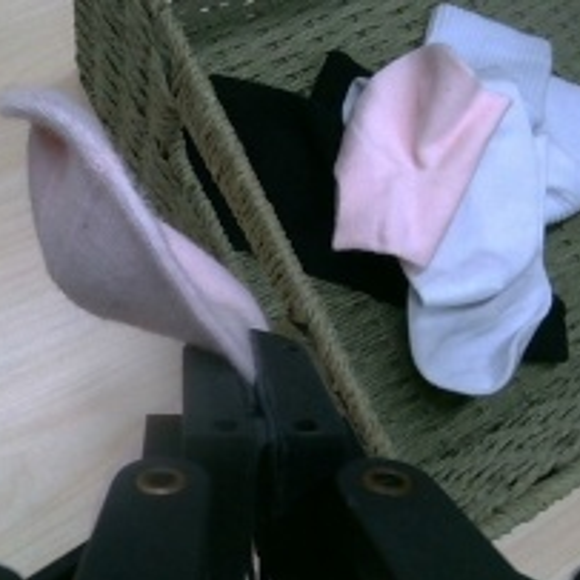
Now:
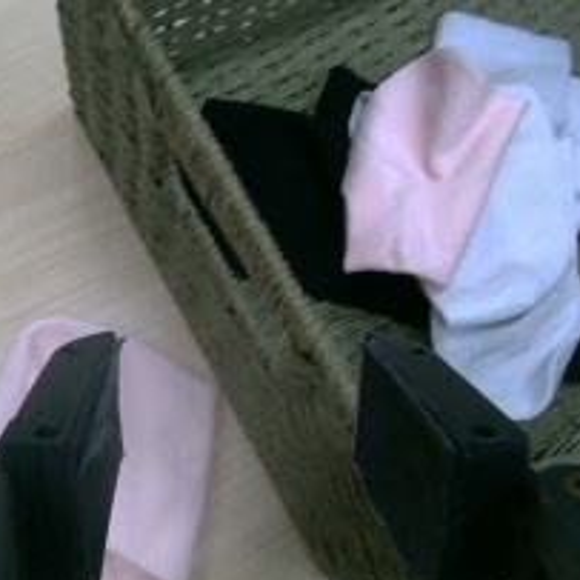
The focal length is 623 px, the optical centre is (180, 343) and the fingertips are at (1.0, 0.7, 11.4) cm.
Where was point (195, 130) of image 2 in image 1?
[211, 111]
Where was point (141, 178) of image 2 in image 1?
[146, 148]
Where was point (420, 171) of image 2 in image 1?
[408, 160]
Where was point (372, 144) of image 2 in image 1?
[366, 130]
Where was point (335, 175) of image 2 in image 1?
[329, 157]
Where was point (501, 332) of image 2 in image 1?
[470, 314]
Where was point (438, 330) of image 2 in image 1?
[414, 308]
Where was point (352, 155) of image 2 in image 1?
[346, 140]
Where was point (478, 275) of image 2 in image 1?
[454, 260]
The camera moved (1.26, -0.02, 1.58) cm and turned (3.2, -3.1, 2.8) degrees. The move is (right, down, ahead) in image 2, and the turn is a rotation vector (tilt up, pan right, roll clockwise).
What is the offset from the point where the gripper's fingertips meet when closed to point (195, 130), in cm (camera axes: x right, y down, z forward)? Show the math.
Same point in image 1: (211, 111)
Lens distortion: small
Corrected for the turn = (211, 111) rotated by (-3.2, 3.1, -2.8) degrees = (234, 147)
Shift in x = 234 - 195 = 39 px
Pixels from centre = 234 - 180 = 54 px
Depth = (focal length · move right - pixels from centre · move ahead) / shift = (623 · 1.26 - 54 · 1.58) / 39 = (784.98 - 85.32) / 39 = 699.66 / 39 = 17.9 cm
Right of the camera = (x - centre x) · depth / focal length = (195 - 180) · 17.9 / 623 = 0.4 cm
Down from the camera = (y - centre y) · depth / focal length = (130 - 343) · 17.9 / 623 = -6.1 cm
Offset = (right, down, depth) - fingertips = (0.4, -6.1, 17.9) - (1.0, 0.7, 11.4) = (-0.6, -6.8, 6.5) cm
Between the fingers? no
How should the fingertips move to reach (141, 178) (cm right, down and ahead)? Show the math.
Same point in image 1: (146, 148)
Lens distortion: small
Corrected for the turn = (146, 148) rotated by (-3.2, 3.1, -2.8) degrees = (172, 187)
Shift in x = 172 - 141 = 31 px
Pixels from centre = 172 - 180 = -8 px
Depth = (focal length · move right - pixels from centre · move ahead) / shift = (623 · 1.26 - (-8) · 1.58) / 31 = (784.98 - (-12.64)) / 31 = 797.62 / 31 = 25.7 cm
Right of the camera = (x - centre x) · depth / focal length = (141 - 180) · 25.7 / 623 = -1.6 cm
Down from the camera = (y - centre y) · depth / focal length = (178 - 343) · 25.7 / 623 = -6.8 cm
Offset = (right, down, depth) - fingertips = (-1.6, -6.8, 25.7) - (1.0, 0.7, 11.4) = (-2.6, -7.5, 14.3) cm
Between the fingers? no
